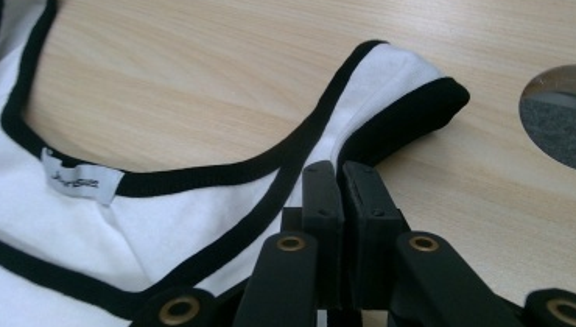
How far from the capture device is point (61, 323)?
13.0 cm

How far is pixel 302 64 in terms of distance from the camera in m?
0.163

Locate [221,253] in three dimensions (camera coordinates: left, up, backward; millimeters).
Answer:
(21, -29, -110)

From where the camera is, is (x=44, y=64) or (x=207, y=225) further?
(x=44, y=64)

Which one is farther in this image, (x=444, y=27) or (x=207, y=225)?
(x=444, y=27)

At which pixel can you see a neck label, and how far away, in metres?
(80, 176), 0.156 metres

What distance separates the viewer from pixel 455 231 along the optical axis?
0.387 feet

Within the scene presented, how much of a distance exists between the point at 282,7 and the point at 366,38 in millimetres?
51

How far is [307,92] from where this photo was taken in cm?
15.6

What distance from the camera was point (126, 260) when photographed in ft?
0.426

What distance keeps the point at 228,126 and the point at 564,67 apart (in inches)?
5.83

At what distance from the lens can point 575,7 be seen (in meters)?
0.149

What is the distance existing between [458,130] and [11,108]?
216mm

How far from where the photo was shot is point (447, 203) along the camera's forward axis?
122mm

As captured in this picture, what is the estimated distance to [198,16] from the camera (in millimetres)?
192

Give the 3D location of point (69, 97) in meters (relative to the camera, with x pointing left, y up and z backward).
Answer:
(0.114, 0.035, -0.182)

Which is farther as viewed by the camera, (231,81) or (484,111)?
(231,81)

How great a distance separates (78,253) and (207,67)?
102mm
